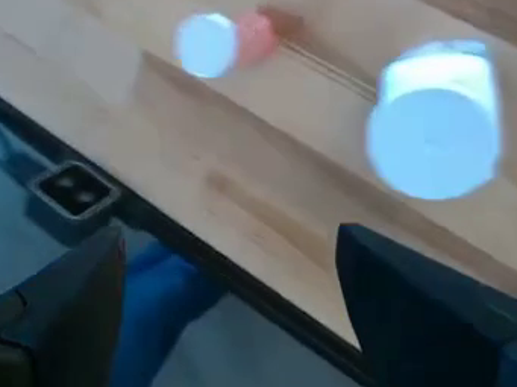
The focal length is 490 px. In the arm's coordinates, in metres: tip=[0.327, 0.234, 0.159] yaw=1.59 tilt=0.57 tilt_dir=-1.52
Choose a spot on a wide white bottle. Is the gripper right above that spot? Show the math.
Wide white bottle: pixel (437, 122)
Spot straight below the gripper: (396, 93)
Gap right in the picture ≈ 0.027 m
Gap up in the picture ≈ 0.011 m, ignoring height (the point only appears below the landing spot because of the viewpoint)
Picture right, in the arm's axes = (cos(yaw), sin(yaw)) = (cos(1.59), sin(1.59)) = (-0.019, 1.000)
Picture up, in the arm's axes = (-sin(yaw), cos(yaw)) = (-1.000, -0.019)
Move = gap right * picture right + gap up * picture up = 0.027 * (-0.019, 1.000) + 0.011 * (-1.000, -0.019) = (-0.012, 0.027) m
Goal = tip + move = (0.327, 0.234) + (-0.012, 0.027) = (0.315, 0.261) m
Distance to move = sqrt((-0.012)^2 + 0.027^2) = 0.030 m
Lined up (within 0.02 m)? 0.030 >= 0.02, so no
